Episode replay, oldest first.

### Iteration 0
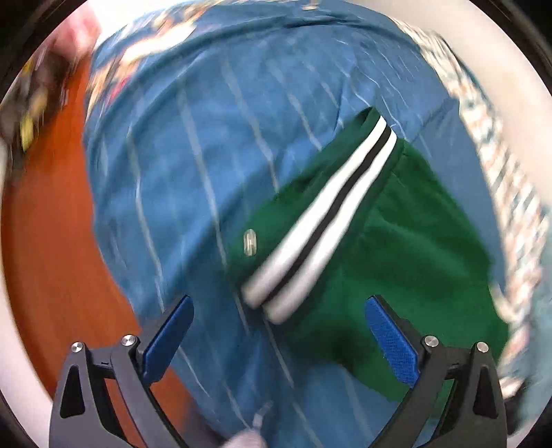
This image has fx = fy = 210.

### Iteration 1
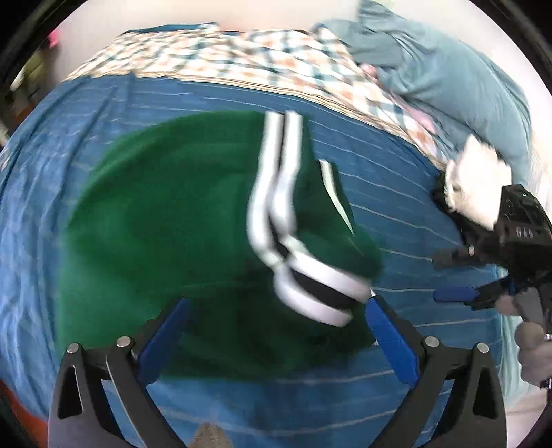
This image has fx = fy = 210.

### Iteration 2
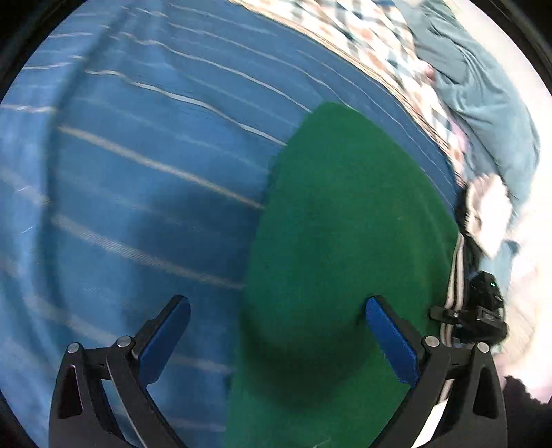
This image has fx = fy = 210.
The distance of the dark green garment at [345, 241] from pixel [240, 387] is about 0.100 m.
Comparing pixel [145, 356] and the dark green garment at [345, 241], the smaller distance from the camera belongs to pixel [145, 356].
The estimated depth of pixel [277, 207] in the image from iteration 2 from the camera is 0.117 m.
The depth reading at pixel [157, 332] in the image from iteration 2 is 0.068 m.
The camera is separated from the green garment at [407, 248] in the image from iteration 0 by 0.151 m.
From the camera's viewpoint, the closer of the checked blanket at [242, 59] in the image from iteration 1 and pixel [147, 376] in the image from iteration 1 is pixel [147, 376] in the image from iteration 1.
